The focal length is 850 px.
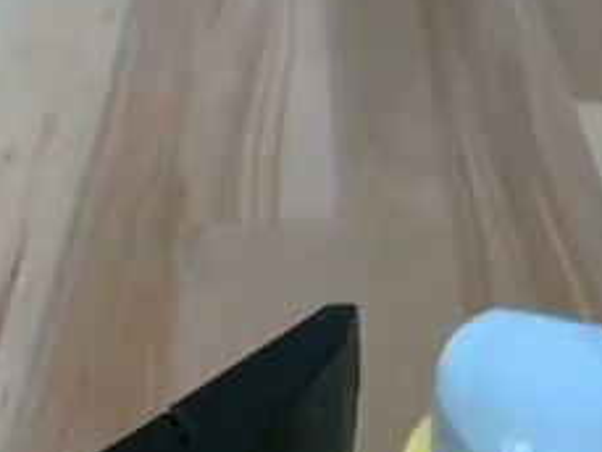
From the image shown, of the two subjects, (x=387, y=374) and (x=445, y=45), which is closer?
(x=387, y=374)

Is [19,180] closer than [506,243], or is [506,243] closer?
[506,243]

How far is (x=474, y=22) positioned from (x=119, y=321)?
18.6cm

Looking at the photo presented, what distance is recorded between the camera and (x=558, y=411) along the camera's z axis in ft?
0.331

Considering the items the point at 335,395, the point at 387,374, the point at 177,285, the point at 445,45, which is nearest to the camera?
the point at 335,395

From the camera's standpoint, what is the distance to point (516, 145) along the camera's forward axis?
0.929 ft

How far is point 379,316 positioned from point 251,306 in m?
0.035

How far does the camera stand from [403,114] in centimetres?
29.6

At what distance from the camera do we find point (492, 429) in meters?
0.101

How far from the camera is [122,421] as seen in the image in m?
0.217

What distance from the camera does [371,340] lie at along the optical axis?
22.9 centimetres

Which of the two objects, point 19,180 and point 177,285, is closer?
point 177,285

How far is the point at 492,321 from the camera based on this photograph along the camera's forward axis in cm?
11.1

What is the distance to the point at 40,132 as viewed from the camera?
0.294 meters

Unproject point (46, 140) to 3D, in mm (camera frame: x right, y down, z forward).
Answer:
(-80, -27, 291)

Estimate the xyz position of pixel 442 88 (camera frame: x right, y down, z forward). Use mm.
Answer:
(52, -50, 307)

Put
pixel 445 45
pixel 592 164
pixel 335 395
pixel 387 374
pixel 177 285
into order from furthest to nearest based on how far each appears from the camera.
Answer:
pixel 445 45 → pixel 592 164 → pixel 177 285 → pixel 387 374 → pixel 335 395

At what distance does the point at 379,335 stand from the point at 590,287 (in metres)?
0.064

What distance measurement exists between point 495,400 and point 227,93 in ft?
0.721

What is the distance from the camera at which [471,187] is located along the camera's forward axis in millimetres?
269

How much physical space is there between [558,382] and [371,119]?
199 millimetres

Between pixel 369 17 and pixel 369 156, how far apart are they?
0.084 m

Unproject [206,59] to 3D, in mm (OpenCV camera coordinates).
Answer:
(-33, -61, 321)
